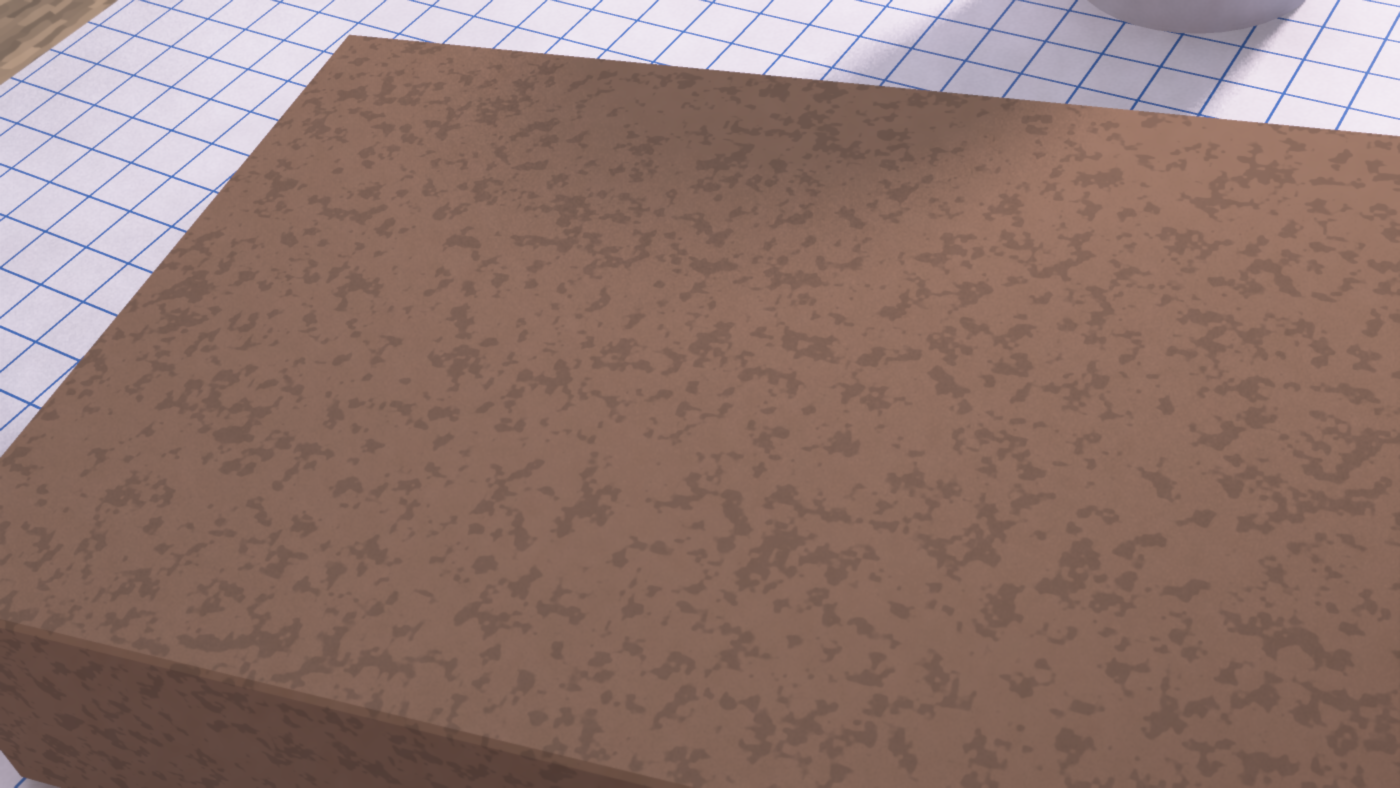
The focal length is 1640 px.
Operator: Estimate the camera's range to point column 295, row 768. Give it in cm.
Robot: 21.3
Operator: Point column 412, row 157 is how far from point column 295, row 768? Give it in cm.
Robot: 10.6
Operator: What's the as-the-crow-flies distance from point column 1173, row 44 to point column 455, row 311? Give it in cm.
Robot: 18.1
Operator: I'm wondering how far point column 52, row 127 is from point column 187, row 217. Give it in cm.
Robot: 5.6
